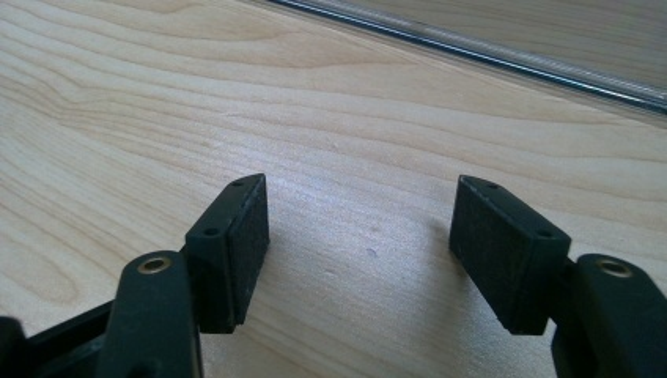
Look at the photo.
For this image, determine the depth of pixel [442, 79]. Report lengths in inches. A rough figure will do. About 6 in
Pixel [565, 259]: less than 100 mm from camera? Yes
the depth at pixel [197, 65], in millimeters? About 145 mm
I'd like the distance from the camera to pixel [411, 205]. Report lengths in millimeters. About 112 mm
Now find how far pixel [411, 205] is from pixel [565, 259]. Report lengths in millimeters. About 53 mm
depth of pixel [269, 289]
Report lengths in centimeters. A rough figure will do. About 10 cm
